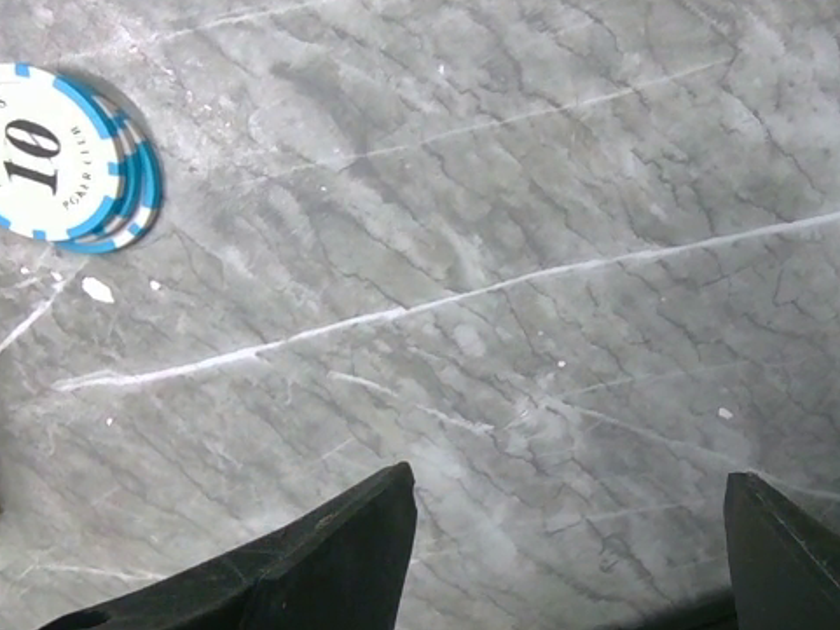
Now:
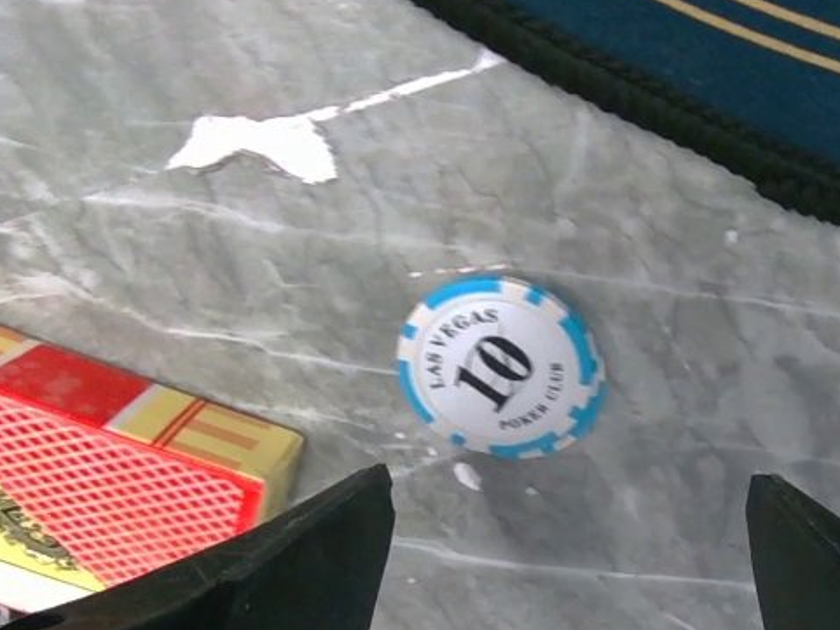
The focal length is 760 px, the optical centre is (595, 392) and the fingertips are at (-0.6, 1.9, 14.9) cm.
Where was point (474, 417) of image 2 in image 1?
[41, 208]
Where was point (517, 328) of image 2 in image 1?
[25, 105]
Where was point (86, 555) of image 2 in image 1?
out of view
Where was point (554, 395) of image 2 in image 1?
[88, 158]
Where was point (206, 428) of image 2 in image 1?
out of view
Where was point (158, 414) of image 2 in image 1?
out of view
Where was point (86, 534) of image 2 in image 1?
out of view
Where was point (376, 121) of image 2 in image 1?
out of view
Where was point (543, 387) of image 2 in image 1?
[76, 154]
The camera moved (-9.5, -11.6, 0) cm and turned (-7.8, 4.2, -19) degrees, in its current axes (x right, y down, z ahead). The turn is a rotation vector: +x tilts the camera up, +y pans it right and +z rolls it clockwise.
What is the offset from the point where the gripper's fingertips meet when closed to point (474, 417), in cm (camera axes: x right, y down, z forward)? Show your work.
In image 1: (41, 208)
Lens distortion: small
Corrected for the turn = (41, 208) rotated by (7.8, -4.2, 19) degrees = (34, -124)
Disparity in y = -124 - 417 = -541 px
Pixels from centre = -124 - 392 = -516 px
Depth = (focal length * move down - pixels from centre * move ahead) / disparity = (760 * (-11.6) - (-516) * 0) / (-541) = (-8816 - 0) / (-541) = -8816 / (-541) = 16.3 cm
Right of the camera = (x - centre x) * depth / focal length = (474 - 595) * 16.3 / 760 = -2.6 cm
Down from the camera = (y - centre y) * depth / focal length = (417 - 392) * 16.3 / 760 = 0.5 cm
From the fingertips = (right, down, depth) - fingertips = (-2.6, 0.5, 16.3) - (-0.6, 1.9, 14.9) = (-2.0, -1.4, 1.4) cm
Between the fingers? no
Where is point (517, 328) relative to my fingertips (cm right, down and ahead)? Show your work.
In image 1: (25, 105)
Lens distortion: small
Corrected for the turn = (25, 105) rotated by (7.8, -4.2, 19) degrees = (44, -251)
Disparity in y = -251 - 328 = -579 px
Pixels from centre = -251 - 392 = -643 px
Depth = (focal length * move down - pixels from centre * move ahead) / disparity = (760 * (-11.6) - (-643) * 0) / (-579) = (-8816 - 0) / (-579) = -8816 / (-579) = 15.2 cm
Right of the camera = (x - centre x) * depth / focal length = (517 - 595) * 15.2 / 760 = -1.6 cm
Down from the camera = (y - centre y) * depth / focal length = (328 - 392) * 15.2 / 760 = -1.3 cm
From the fingertips = (right, down, depth) - fingertips = (-1.6, -1.3, 15.2) - (-0.6, 1.9, 14.9) = (-1.0, -3.2, 0.3) cm
Between the fingers? no
